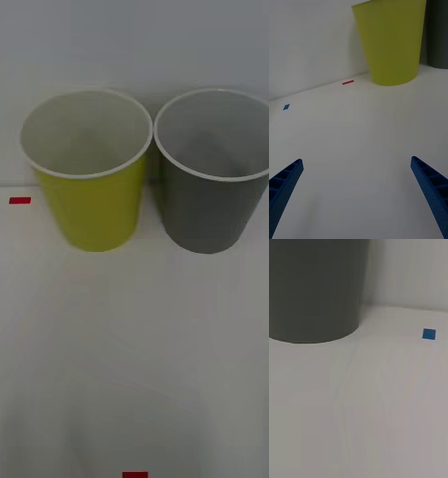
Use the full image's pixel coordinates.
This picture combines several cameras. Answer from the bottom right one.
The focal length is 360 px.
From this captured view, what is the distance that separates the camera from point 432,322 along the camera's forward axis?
58.2 centimetres

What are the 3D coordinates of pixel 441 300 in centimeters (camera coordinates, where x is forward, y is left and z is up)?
(62.3, -14.5, 10.2)

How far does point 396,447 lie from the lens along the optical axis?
318 millimetres

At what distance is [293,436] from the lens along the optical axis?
12.92 inches

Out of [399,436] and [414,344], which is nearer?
[399,436]

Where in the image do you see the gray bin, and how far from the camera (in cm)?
(306, 246), 42.8 cm

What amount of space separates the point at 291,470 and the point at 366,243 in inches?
12.56

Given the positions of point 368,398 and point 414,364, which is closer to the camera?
point 368,398

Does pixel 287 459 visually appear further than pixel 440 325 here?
No

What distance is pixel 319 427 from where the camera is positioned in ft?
1.114

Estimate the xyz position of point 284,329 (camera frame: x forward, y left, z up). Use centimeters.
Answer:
(49.0, 10.1, 4.0)

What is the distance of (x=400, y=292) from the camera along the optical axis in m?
0.628

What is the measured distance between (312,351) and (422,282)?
250mm

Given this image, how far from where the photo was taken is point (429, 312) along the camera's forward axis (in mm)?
625

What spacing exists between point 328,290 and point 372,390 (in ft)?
0.498

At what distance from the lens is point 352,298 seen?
1.639 feet

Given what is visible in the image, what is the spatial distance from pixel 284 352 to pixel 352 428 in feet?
0.581

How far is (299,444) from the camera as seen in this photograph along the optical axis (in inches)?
12.54
